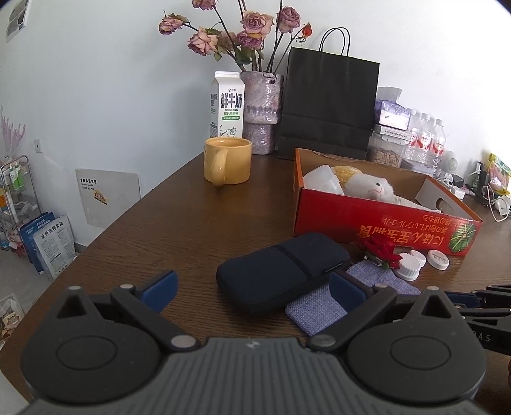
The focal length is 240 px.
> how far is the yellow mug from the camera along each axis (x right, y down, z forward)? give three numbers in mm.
-47, -104, 426
